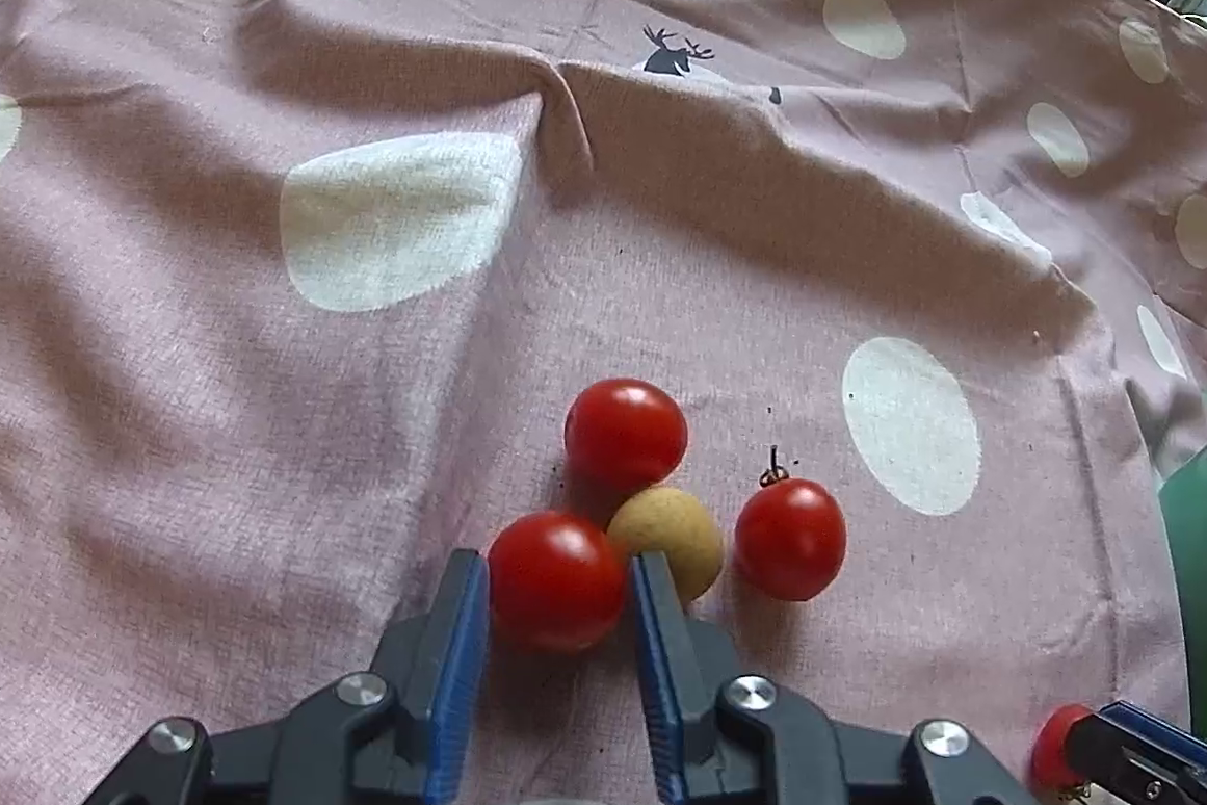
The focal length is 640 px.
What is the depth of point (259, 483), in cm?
12.0
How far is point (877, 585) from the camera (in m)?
0.17
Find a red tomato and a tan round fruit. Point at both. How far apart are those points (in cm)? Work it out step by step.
Red tomato: pixel (555, 576), depth: about 11.5 cm
Tan round fruit: pixel (667, 536), depth: about 12.9 cm
Difference across the image: about 2.3 cm
Depth difference = 12.9 - 11.5 = 1.4 cm
Total distance = sqrt(difference across the image^2 + depth difference^2) = sqrt(2.3^2 + 1.4^2) = 2.7 cm
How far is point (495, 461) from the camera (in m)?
0.15
